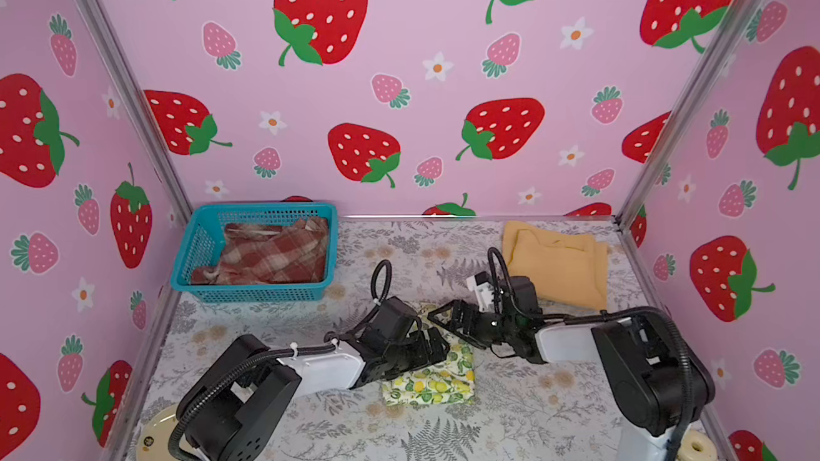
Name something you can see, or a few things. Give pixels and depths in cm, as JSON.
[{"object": "teal plastic basket", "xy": [205, 234], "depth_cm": 113.4}, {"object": "red plaid skirt", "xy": [290, 253], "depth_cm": 110.7}]
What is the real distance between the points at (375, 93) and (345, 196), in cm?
29.6
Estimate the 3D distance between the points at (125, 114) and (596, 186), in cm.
114.8
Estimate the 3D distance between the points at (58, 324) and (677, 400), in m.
0.921
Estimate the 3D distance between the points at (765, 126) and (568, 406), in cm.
62.6
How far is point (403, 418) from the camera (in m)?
0.898
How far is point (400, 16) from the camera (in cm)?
88.2
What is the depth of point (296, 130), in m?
1.078
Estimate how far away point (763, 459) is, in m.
0.819
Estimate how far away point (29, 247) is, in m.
0.708
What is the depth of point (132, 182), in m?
1.001
